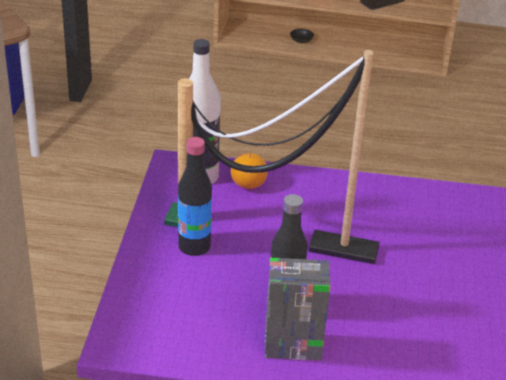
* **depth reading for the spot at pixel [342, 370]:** 166 cm
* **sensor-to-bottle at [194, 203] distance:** 179 cm
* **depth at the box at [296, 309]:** 160 cm
